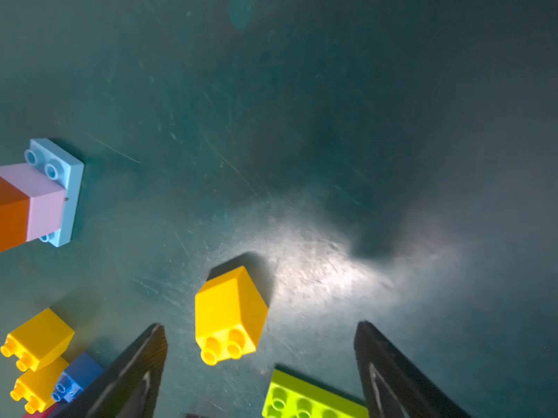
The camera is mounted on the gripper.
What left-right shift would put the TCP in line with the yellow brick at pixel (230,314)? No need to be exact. 12 mm left to line up with the yellow brick at pixel (230,314).
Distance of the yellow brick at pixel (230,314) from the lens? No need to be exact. I'd say 120 mm.
